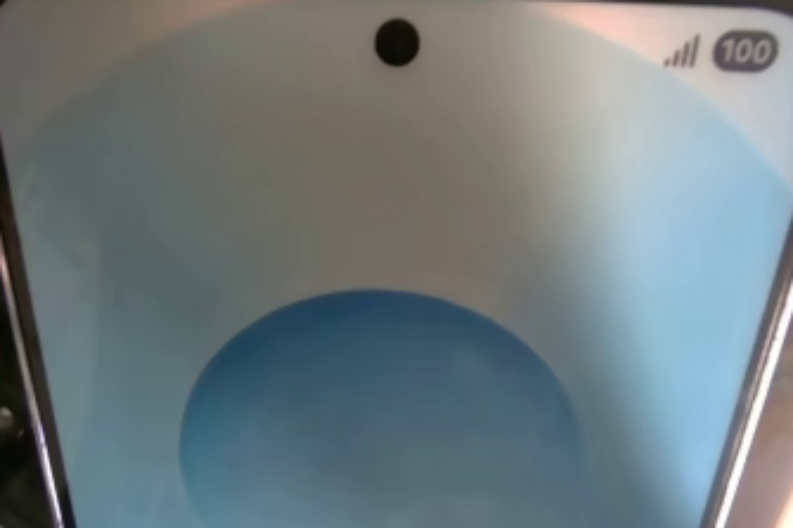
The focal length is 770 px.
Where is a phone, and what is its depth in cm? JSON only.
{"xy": [405, 200], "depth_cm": 6.4}
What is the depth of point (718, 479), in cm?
7.6
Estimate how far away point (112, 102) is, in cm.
6.2
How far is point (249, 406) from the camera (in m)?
0.074
